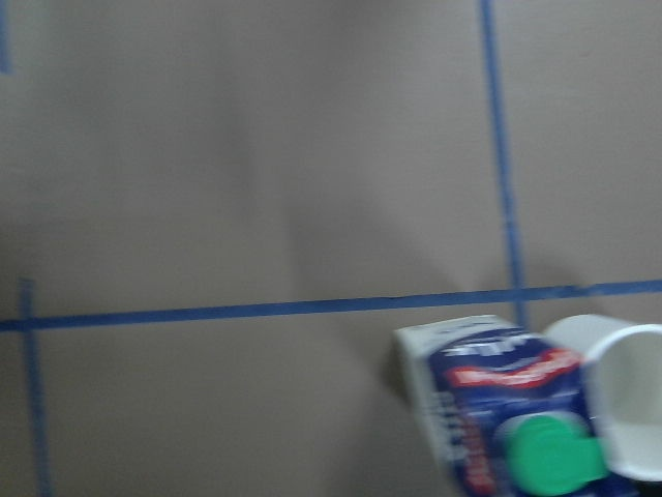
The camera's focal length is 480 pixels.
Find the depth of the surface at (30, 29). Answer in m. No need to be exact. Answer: 0.40
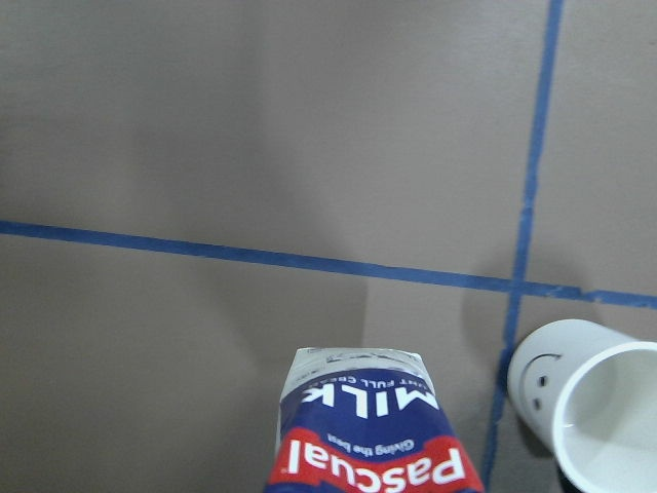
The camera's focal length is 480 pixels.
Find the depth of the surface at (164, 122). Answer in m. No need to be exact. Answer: 0.34
